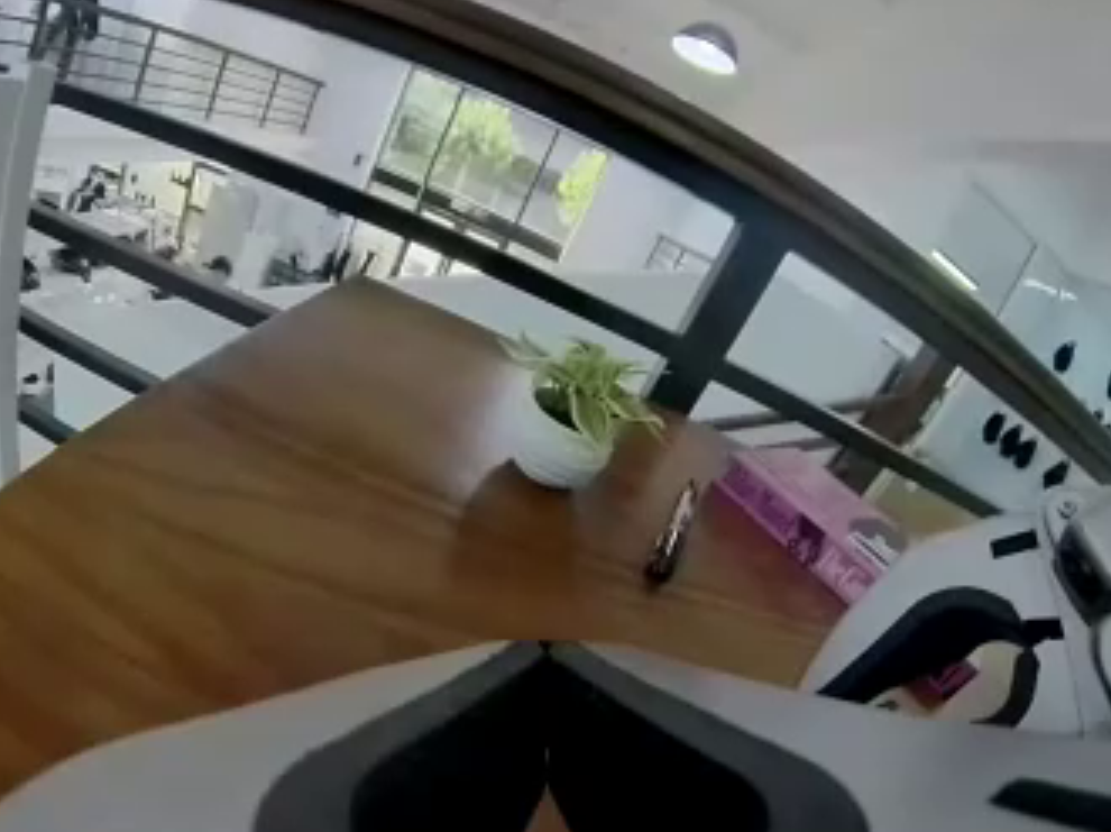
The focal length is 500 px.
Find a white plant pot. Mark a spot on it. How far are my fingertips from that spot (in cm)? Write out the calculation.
Where the fingertips would meet: pixel (572, 620), depth ≈ 11.0 cm
White plant pot: pixel (550, 453), depth ≈ 27.0 cm
Forward = object depth − fingertip depth = 27.0 − 11.0 = 16.0 cm
Right of the fingertips ≈ -0.1 cm
Down from the fingertips ≈ -1.8 cm
Straight-line distance = √(forward² + right² + down²) = √(16.0² + (-0.1)² + (-1.8)²) = 16.1 cm
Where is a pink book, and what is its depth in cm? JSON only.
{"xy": [796, 503], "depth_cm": 36.1}
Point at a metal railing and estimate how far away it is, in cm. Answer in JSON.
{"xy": [782, 213], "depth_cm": 49.8}
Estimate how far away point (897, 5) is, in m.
2.81
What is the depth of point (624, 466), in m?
0.36
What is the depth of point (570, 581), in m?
0.23
